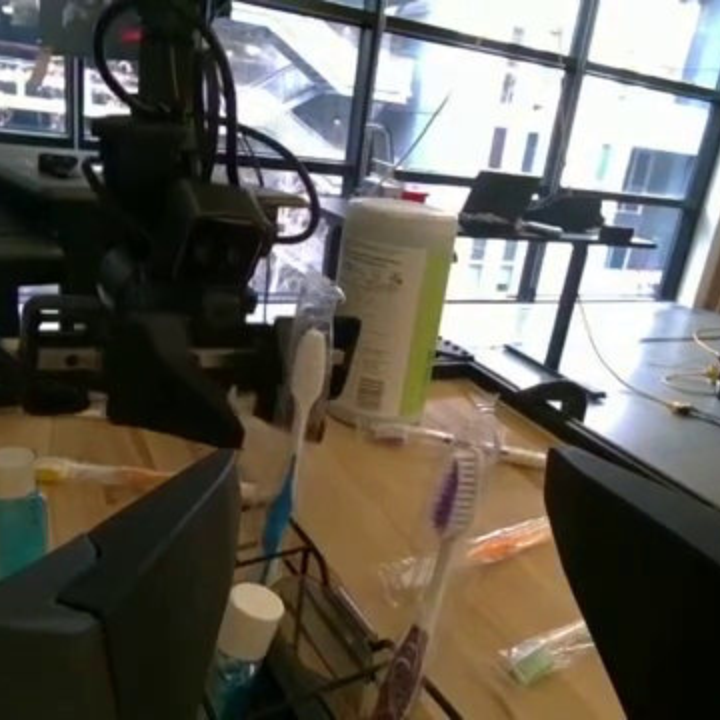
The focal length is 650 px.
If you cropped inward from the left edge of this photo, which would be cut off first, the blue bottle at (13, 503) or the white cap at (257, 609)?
the blue bottle

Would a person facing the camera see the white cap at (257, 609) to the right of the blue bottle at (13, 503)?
no

